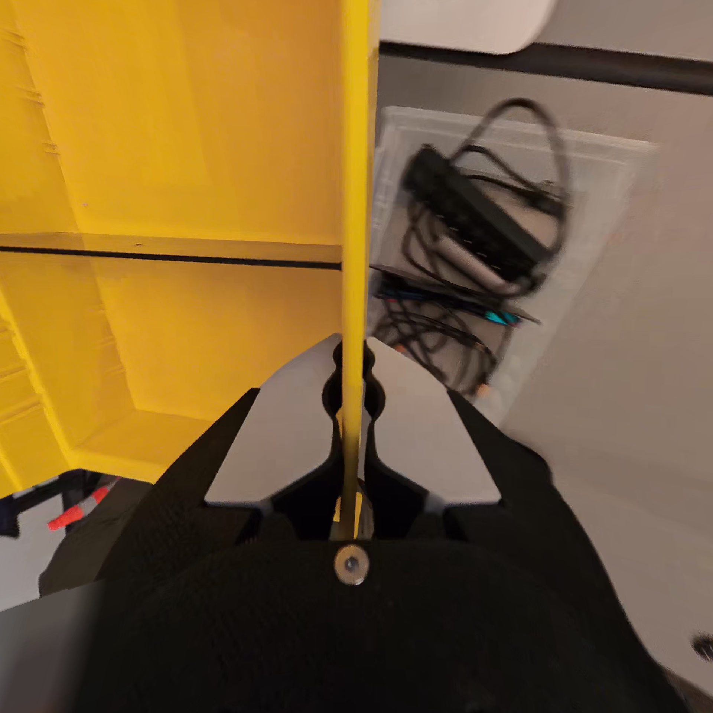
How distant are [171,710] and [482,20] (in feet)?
1.635

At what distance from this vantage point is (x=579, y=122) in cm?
30.0

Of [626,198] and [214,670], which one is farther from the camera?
[626,198]

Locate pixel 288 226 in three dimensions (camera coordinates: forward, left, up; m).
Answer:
(0.163, 0.037, 0.071)

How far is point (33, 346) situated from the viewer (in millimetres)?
174

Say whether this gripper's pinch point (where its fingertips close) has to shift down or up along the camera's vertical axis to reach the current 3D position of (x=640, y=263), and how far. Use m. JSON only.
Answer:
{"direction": "up", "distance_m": 0.088}

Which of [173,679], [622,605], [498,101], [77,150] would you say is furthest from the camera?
[622,605]

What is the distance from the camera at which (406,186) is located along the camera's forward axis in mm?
348

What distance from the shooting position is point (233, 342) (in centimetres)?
19.7

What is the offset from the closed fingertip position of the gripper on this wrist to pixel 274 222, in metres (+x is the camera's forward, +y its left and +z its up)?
(0.018, 0.044, 0.067)

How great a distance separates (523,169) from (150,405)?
1.409ft

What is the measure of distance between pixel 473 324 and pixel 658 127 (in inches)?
9.47

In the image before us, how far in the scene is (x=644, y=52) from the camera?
27.0cm

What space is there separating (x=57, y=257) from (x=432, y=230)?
0.356 m

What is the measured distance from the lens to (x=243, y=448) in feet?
0.250

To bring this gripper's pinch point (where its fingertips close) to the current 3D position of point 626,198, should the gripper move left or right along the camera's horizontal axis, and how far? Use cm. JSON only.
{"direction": "right", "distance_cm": 27.1}

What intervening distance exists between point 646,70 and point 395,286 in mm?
299

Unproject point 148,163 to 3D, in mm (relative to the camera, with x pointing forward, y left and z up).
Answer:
(163, 113, 105)

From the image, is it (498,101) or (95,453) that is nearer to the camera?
(95,453)

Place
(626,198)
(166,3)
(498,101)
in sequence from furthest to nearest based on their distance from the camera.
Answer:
(498,101), (626,198), (166,3)

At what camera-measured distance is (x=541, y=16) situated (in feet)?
0.949

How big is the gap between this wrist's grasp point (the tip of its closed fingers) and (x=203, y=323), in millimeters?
111

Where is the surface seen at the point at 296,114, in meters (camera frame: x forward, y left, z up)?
(0.141, 0.028, 0.114)

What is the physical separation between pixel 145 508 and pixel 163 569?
15mm

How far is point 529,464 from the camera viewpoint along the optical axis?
0.072 metres

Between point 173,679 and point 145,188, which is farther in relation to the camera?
point 145,188

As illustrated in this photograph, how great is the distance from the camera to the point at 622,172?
11.62 inches
